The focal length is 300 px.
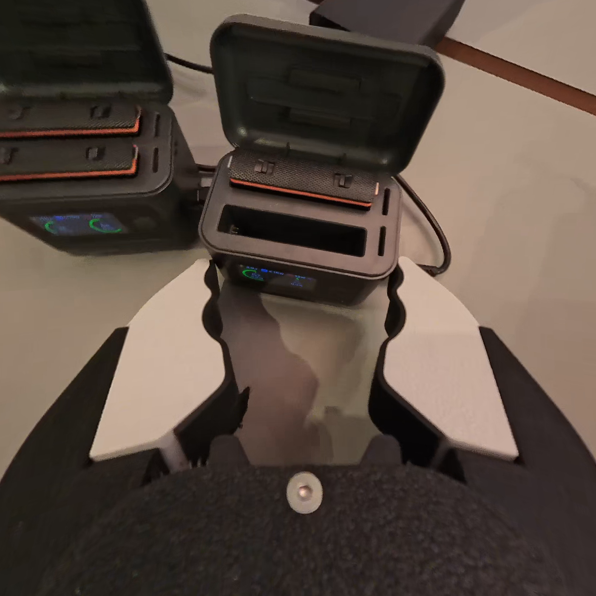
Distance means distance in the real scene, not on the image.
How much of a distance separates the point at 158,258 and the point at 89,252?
3.2cm

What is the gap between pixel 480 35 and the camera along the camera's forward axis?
0.213m

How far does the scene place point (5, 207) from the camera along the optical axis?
11.5 centimetres

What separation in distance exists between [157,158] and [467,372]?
12.8 cm

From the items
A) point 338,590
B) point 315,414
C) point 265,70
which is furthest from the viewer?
point 315,414

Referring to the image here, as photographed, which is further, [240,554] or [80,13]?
[80,13]

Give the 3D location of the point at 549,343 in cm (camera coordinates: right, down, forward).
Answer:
(13.1, 2.3, 15.6)

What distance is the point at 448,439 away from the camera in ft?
0.204

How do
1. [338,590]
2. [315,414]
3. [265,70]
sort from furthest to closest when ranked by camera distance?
1. [315,414]
2. [265,70]
3. [338,590]

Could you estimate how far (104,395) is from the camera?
0.072 meters

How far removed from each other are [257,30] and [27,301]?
0.160 meters

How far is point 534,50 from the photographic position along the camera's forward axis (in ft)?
0.693

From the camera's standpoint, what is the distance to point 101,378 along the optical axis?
0.075m

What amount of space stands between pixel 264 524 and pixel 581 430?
0.569 ft

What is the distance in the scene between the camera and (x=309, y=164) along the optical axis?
11.6 cm

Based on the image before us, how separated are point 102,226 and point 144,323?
0.223 ft

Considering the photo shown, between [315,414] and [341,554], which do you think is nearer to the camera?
[341,554]

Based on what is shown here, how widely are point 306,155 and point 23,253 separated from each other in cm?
15.3

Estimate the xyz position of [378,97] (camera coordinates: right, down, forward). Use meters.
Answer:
(0.028, -0.070, 0.101)

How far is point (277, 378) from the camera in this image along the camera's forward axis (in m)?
0.148

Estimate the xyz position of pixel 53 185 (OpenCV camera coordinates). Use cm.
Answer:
(-9.2, -4.3, 11.4)

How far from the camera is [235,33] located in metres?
0.089
